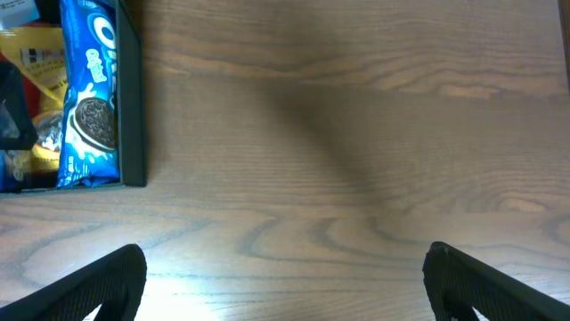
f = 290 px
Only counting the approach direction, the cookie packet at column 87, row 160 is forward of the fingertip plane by 137 millimetres.
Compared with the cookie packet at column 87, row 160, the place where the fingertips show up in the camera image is lower.
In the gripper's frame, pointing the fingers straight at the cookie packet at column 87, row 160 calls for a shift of 158 millimetres to the left and 26 millimetres down.
